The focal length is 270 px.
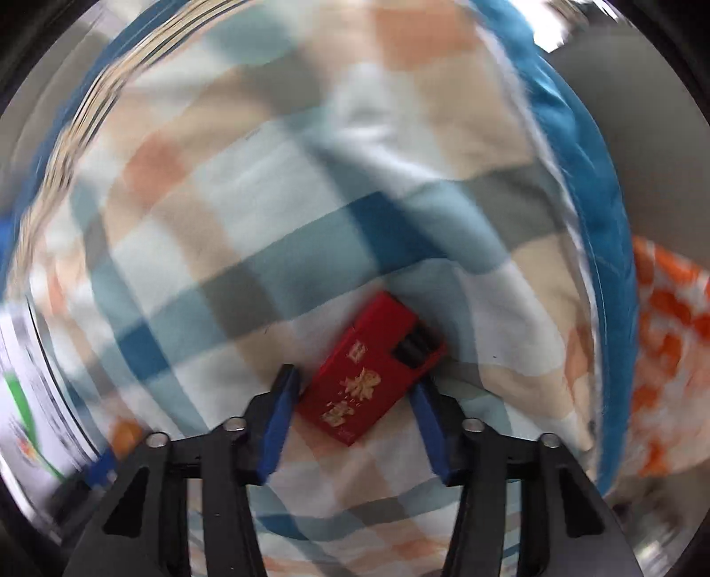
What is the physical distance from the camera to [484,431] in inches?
2.75

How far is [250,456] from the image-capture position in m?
0.07

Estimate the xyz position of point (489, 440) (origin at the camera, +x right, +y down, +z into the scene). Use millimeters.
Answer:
(41, 41, 65)

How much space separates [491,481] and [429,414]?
41mm

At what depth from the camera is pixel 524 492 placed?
5.7 cm

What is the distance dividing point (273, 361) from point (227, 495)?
0.07m

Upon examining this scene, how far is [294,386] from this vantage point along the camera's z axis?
0.369 ft

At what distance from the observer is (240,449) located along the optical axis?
7.0cm

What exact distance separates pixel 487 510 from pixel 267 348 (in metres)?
0.10

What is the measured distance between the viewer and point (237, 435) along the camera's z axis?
72 mm

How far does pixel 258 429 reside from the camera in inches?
3.12

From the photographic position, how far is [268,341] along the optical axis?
109mm

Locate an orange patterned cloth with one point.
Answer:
(670,346)

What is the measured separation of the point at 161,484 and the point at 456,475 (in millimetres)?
80

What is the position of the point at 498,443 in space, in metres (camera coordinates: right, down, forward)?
(0.043, 0.042, 0.064)
